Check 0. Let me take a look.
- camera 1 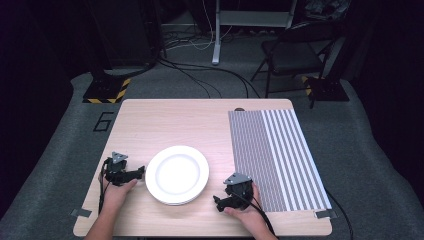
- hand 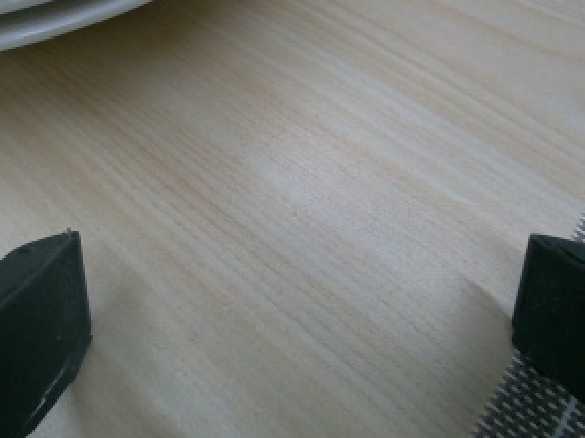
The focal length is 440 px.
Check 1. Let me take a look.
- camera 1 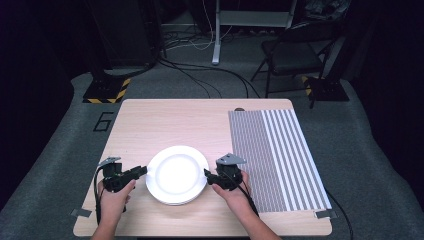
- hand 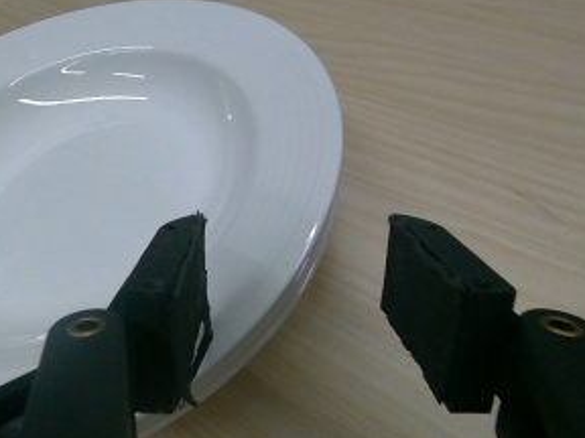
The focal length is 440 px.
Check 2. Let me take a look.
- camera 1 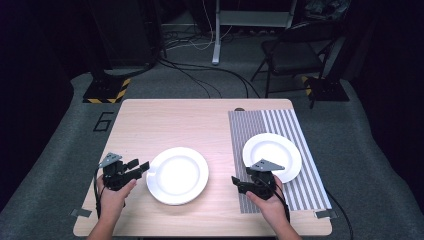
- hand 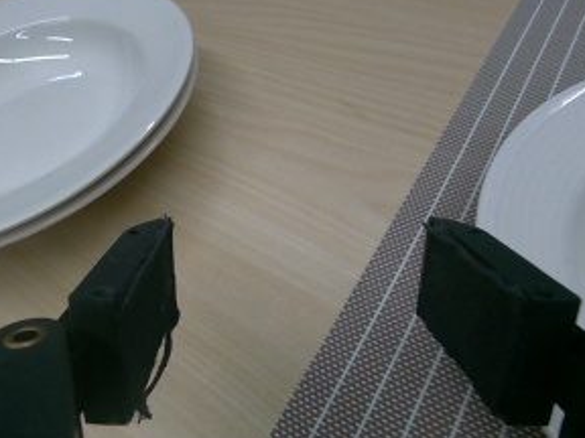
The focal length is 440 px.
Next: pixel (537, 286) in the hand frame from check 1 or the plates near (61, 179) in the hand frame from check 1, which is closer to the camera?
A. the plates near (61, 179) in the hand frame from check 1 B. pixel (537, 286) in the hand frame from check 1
B. pixel (537, 286) in the hand frame from check 1

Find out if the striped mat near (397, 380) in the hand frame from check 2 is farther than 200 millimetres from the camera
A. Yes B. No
B. No

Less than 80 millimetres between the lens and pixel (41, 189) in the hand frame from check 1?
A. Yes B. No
B. No

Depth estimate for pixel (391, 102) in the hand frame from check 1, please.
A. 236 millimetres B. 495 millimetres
A. 236 millimetres

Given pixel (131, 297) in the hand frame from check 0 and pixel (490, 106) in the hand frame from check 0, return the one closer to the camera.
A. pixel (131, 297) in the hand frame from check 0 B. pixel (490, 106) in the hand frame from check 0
A. pixel (131, 297) in the hand frame from check 0

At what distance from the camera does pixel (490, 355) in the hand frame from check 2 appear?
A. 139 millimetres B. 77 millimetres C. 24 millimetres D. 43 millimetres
B. 77 millimetres

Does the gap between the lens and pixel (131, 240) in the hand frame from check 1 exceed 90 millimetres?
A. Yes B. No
A. Yes

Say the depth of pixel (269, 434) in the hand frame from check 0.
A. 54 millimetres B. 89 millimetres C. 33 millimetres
B. 89 millimetres

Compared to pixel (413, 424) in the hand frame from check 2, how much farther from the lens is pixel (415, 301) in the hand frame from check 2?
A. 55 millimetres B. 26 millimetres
B. 26 millimetres

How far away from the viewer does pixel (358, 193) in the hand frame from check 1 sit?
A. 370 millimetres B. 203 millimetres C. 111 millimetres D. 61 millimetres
B. 203 millimetres

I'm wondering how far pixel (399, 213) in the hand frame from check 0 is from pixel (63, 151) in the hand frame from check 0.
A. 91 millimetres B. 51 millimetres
A. 91 millimetres

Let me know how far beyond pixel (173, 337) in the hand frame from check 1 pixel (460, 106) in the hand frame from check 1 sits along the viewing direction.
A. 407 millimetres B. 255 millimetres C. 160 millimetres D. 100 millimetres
C. 160 millimetres

